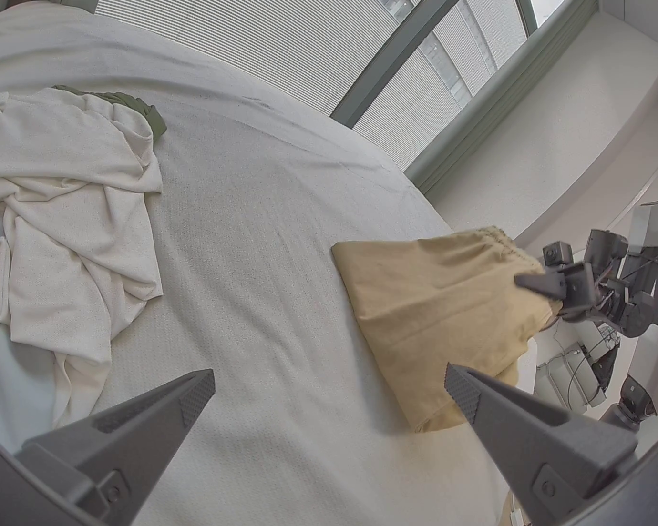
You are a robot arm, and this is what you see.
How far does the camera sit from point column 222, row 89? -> About 0.493 m from the camera.
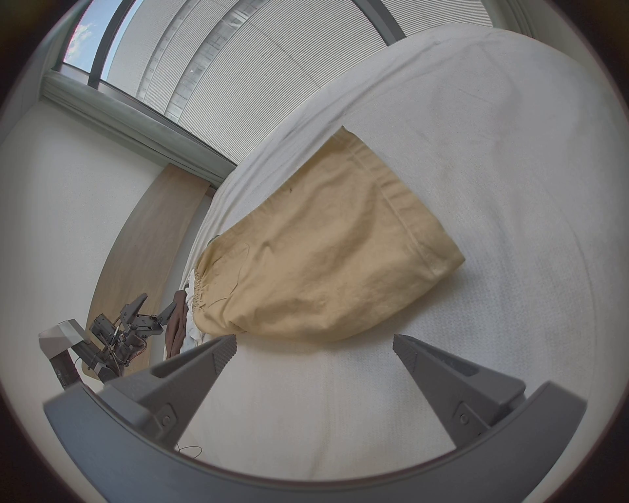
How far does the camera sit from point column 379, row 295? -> About 0.120 m from the camera.
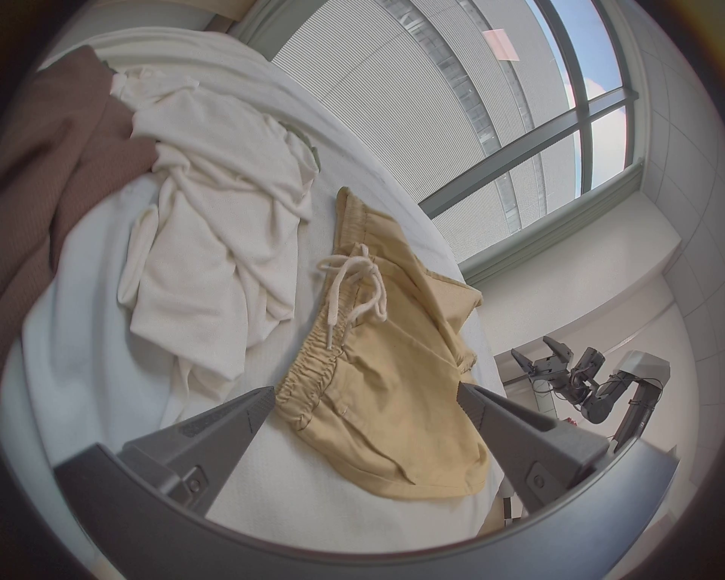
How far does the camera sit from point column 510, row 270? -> About 1.704 m from the camera.
